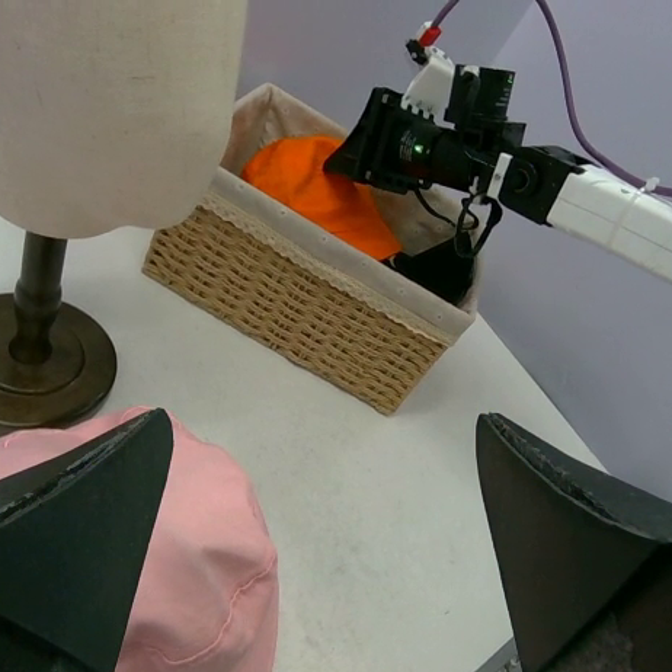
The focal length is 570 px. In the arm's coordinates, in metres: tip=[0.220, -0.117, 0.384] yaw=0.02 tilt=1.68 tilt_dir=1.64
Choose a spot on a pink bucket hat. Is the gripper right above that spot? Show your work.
Pink bucket hat: pixel (200, 639)
Going straight down, the gripper lands at: (182, 612)
Error right in the image ≈ 0.012 m
Error up in the image ≈ -0.005 m
Image right, in the arm's axes = (cos(yaw), sin(yaw)) = (cos(0.02), sin(0.02)) = (1.000, 0.020)
Image up, in the arm's axes = (-sin(yaw), cos(yaw)) = (-0.020, 1.000)
Move = error right · image right + error up · image up = 0.012 · (1.000, 0.020) + (-0.005) · (-0.020, 1.000) = (0.012, -0.005) m
Goal = tip + move = (0.220, -0.117) + (0.012, -0.005) = (0.232, -0.122) m
Distance to move = √(0.012² + (-0.005)²) = 0.013 m
Lined up (within 0.02 m)? 0.013 < 0.02, so yes
